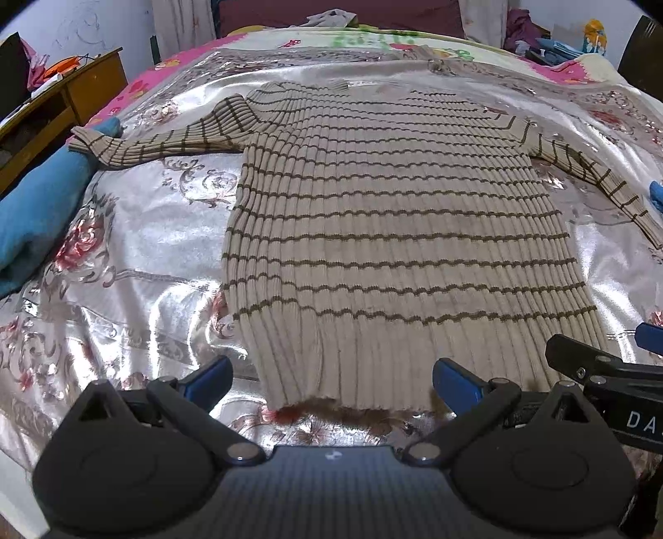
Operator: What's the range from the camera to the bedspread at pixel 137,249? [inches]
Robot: Approx. 9.7 in.
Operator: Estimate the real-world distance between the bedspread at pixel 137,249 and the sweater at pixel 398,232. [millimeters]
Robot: Approx. 239 mm.
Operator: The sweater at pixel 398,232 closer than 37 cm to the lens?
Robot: Yep.
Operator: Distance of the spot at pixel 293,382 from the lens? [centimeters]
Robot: Approx. 17.5 cm.
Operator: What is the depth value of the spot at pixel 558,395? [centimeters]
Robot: Approx. 7.5 cm.
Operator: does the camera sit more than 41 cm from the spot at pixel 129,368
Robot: Nope.
